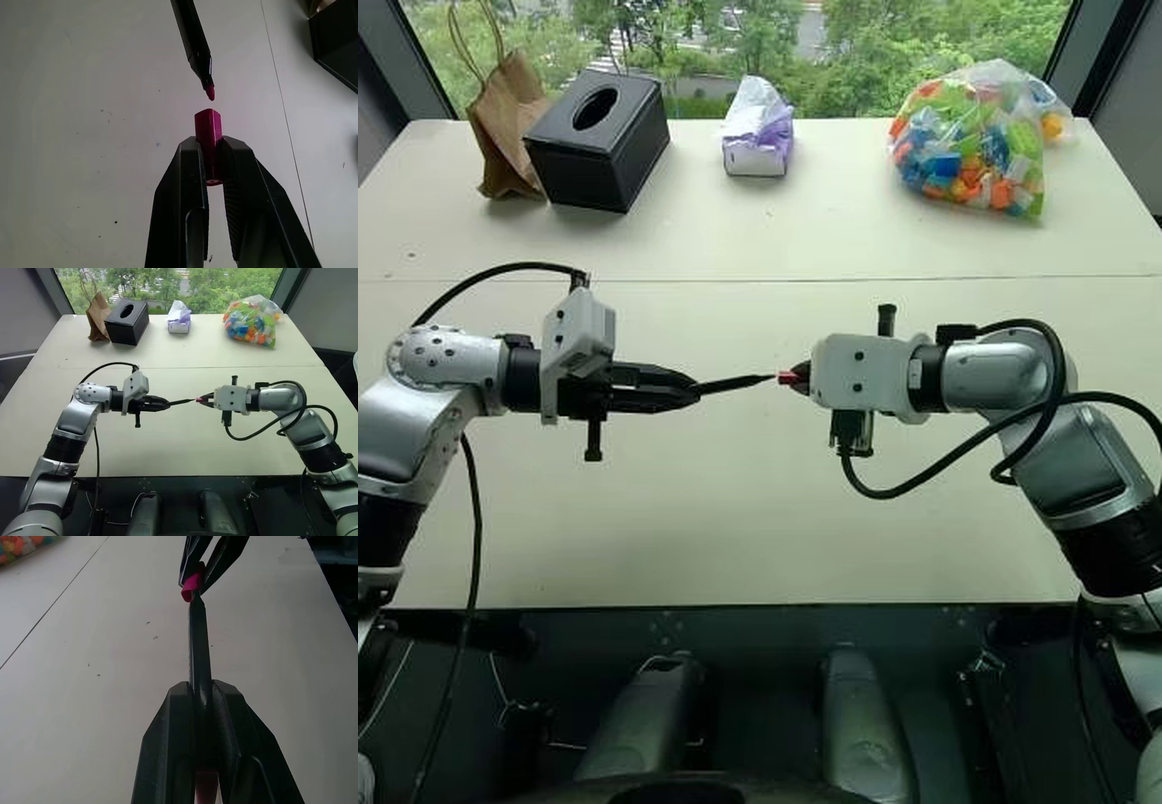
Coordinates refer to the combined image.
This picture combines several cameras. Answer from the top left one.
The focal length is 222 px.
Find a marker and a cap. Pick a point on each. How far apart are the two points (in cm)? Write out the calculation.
Marker: pixel (192, 42), depth ~ 10.1 cm
Cap: pixel (208, 130), depth ~ 9.7 cm
Offset in the image plane ~ 4.1 cm
Depth offset = 10.1 - 9.7 = 0.4 cm
Distance = sqrt(offset in the image plane**2 + depth offset**2) = sqrt(4.1**2 + 0.4**2) = 4.1 cm
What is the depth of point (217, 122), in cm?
10.0
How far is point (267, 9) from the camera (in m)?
0.39
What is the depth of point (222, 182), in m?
0.09
